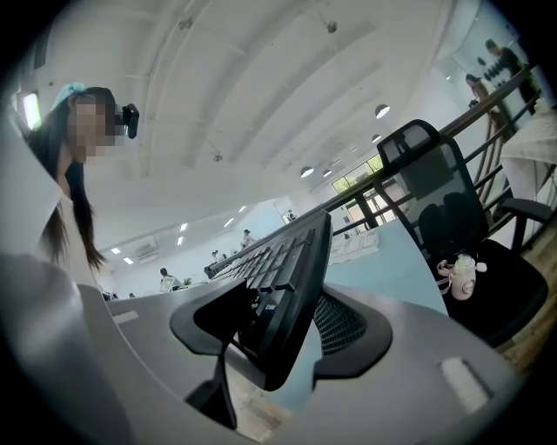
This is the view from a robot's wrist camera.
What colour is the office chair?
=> Black
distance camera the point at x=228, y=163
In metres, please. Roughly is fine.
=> Somewhere near 3.7 m.
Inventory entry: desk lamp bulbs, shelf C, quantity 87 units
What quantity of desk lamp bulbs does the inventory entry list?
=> The entry lists 87 units.
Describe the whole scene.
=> A black gripper holds up a keyboard at a desk in a large white room with a high ceiling and hanging lamps. On the left is a person with long dark hair and a device on their head, their face pixelated. On the right, a black mesh office chair has a small plush toy on it, and more people can be seen in the background.
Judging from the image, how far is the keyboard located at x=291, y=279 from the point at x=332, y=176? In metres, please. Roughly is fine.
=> Close to 7.2 m.
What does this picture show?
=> A fisheye view from a gripper holding a dark keyboard over a desk in a bright, open office, with people and an office chair nearby.
